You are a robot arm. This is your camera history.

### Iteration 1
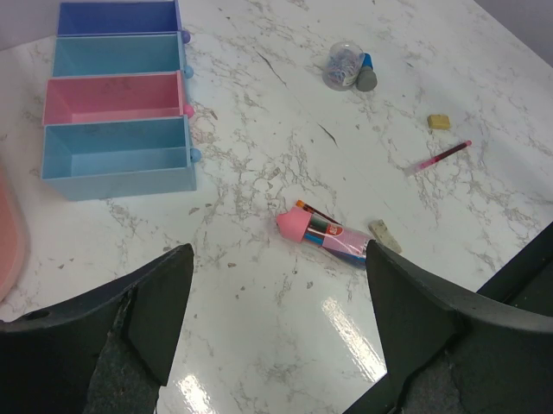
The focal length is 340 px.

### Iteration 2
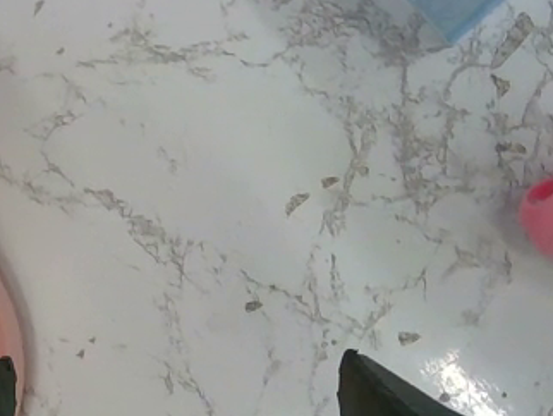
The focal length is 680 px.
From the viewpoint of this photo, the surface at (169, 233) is 40.0 cm away.
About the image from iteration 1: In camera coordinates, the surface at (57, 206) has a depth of 43.8 cm.
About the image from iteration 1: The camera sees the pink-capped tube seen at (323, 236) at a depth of 42.6 cm.
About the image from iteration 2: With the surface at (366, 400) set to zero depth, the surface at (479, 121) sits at 21.6 cm.
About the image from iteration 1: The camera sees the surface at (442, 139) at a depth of 56.6 cm.
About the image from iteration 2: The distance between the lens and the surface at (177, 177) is 40.0 cm.
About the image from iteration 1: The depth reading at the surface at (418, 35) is 66.5 cm.
